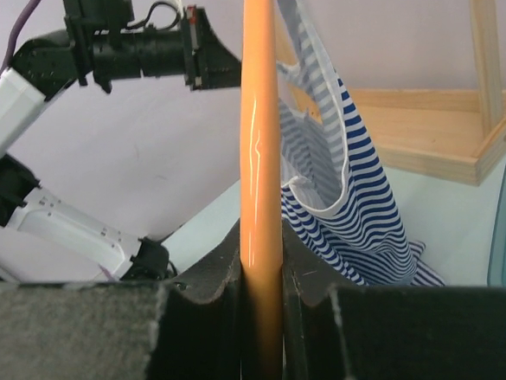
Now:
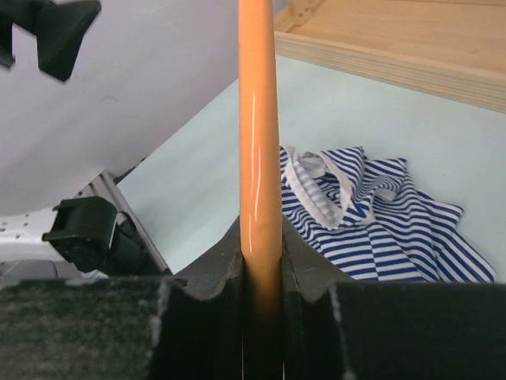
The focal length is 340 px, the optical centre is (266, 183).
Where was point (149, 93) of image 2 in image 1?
[190, 174]
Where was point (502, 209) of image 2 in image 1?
[452, 243]
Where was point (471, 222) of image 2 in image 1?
[431, 252]
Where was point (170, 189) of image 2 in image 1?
[205, 245]
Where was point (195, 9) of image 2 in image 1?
[228, 114]
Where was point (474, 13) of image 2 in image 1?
[433, 114]
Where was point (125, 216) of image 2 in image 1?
[171, 264]
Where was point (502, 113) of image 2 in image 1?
[453, 181]
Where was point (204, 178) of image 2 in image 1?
hidden
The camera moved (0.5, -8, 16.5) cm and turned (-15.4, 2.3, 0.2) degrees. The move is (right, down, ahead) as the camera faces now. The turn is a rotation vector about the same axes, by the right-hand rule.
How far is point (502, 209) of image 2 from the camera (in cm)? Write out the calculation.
Same point in image 1: (452, 243)
Lens distortion: small
Without the rotation = (452, 243) rotated by (15.4, -2.3, -0.2) degrees = (433, 150)
Shift in x = 433 - 502 = -69 px
Pixels from centre = 433 - 266 = 167 px
Depth = (focal length * move right - pixels from centre * move ahead) / shift = (340 * 0.5 - 167 * 16.5) / (-69) = (170 - 2755.5) / (-69) = -2585.5 / (-69) = 37.5 cm
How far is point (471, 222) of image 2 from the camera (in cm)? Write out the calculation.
Same point in image 1: (431, 252)
Lens distortion: small
Without the rotation = (431, 252) rotated by (15.4, -2.3, -0.2) degrees = (412, 159)
Shift in y = 159 - 222 = -63 px
Pixels from centre = 159 - 183 = -24 px
Depth = (focal length * move down - pixels from centre * move ahead) / shift = (340 * (-8) - (-24) * 16.5) / (-63) = (-2720 - (-396)) / (-63) = -2324 / (-63) = 36.9 cm
